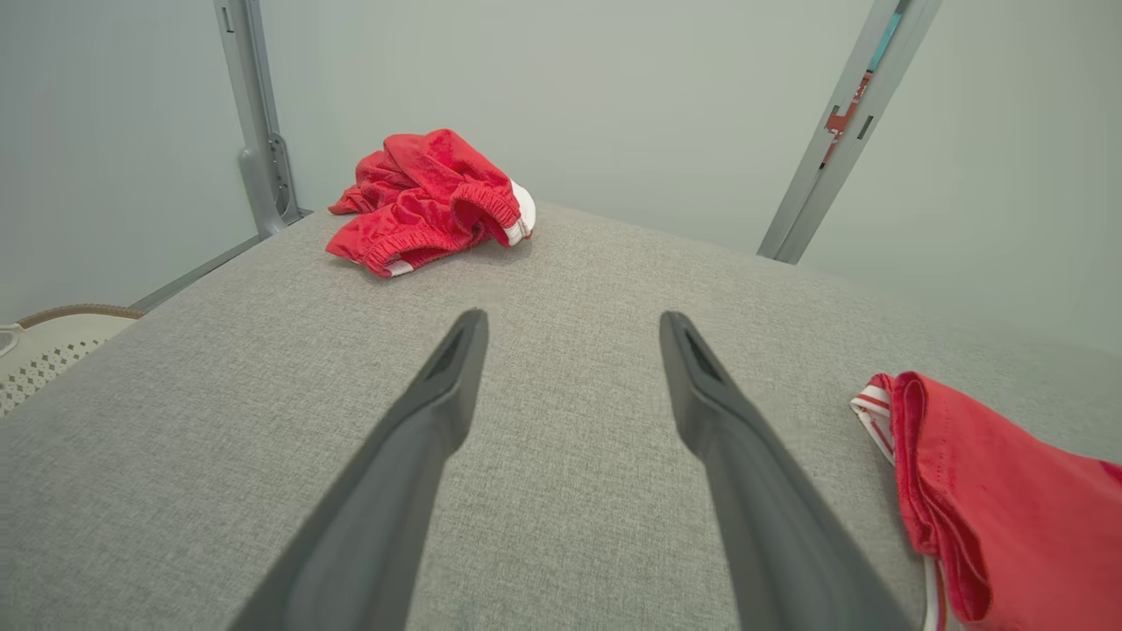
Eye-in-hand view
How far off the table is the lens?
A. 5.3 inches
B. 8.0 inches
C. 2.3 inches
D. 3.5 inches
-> B
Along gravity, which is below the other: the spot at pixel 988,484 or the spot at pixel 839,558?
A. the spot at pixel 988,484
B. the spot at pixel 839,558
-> A
